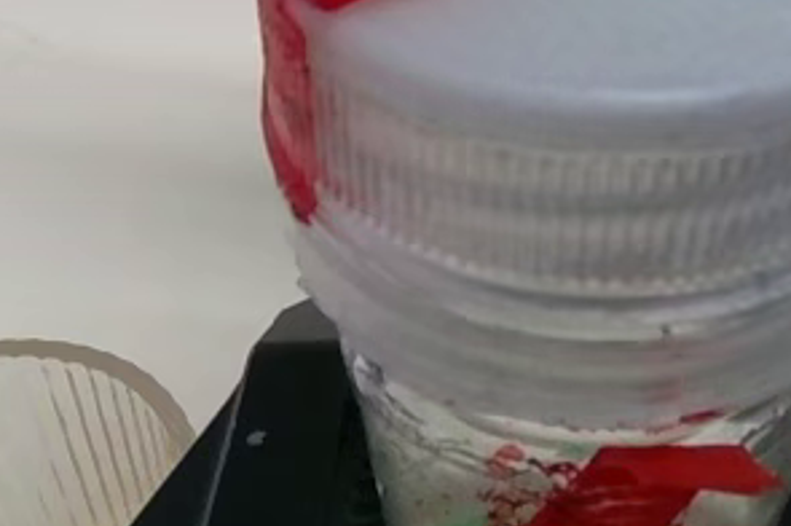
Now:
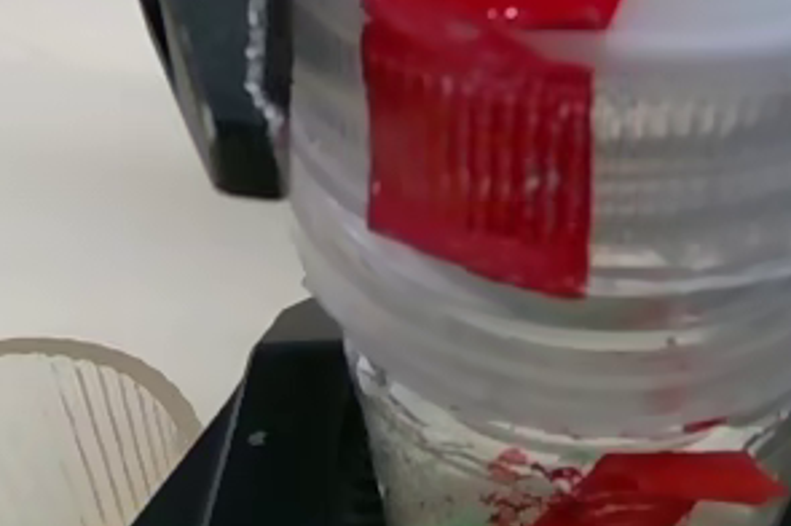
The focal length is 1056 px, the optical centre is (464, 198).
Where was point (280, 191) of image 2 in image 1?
moved
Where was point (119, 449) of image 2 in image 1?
[110, 451]
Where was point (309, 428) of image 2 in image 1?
on the gripper
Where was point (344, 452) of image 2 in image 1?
on the gripper
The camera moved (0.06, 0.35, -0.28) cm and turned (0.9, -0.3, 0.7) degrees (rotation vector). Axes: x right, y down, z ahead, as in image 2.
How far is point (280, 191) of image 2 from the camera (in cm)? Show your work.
Match in image 1: it moved, so can't triangulate
Estimated depth ≈ 5.5 cm
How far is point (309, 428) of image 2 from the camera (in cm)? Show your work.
Match in image 1: it moves with the camera, so can't triangulate
Estimated depth ≈ 6.5 cm
